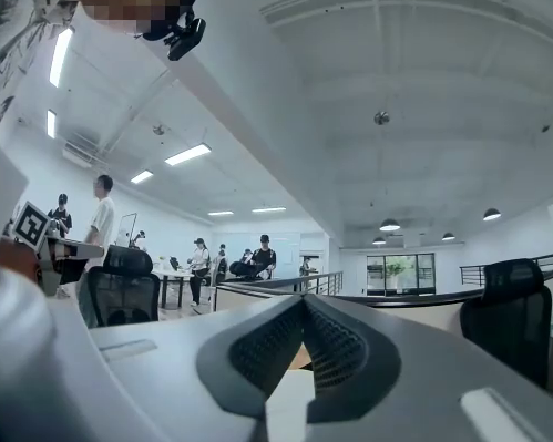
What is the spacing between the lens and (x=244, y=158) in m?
3.735

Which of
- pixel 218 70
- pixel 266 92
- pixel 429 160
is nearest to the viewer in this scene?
pixel 218 70

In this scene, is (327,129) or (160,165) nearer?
(327,129)

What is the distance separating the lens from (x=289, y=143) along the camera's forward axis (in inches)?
70.53

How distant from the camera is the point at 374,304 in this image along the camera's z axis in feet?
2.165

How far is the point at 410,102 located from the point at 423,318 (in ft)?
9.461

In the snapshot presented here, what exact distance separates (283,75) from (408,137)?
8.209 feet

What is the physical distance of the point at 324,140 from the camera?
2904mm

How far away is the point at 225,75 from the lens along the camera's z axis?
863 mm

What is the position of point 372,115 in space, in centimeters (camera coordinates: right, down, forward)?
(151.6, -173.3, 215.6)

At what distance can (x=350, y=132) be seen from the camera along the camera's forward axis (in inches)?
101.86

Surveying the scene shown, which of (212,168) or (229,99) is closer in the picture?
(229,99)

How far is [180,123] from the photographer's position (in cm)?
285.4

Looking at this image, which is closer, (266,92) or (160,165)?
(266,92)

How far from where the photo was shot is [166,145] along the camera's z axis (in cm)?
351.4

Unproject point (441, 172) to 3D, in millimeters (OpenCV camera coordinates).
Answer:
(3875, -1167, 2738)

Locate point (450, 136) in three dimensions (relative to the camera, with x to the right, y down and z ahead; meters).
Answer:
(3.154, -1.584, 1.884)

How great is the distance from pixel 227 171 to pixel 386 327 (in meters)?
4.675

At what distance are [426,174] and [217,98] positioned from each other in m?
4.476

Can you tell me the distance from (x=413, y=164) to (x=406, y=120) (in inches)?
51.42

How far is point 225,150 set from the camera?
11.599ft

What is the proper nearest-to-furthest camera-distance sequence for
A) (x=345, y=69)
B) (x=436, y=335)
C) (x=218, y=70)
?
(x=436, y=335) → (x=218, y=70) → (x=345, y=69)

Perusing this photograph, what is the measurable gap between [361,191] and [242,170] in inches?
129.14
